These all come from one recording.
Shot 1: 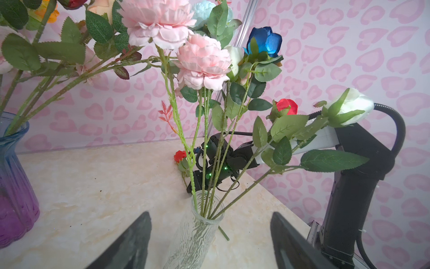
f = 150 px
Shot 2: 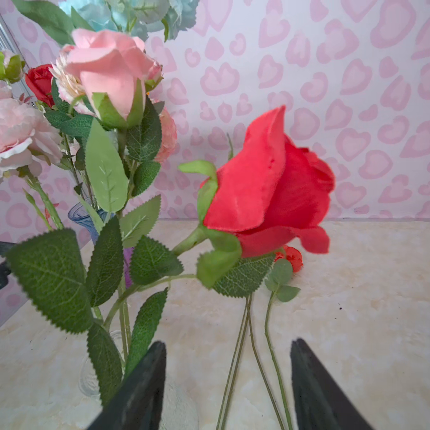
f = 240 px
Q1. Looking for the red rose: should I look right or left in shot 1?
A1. right

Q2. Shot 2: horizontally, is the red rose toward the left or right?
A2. left

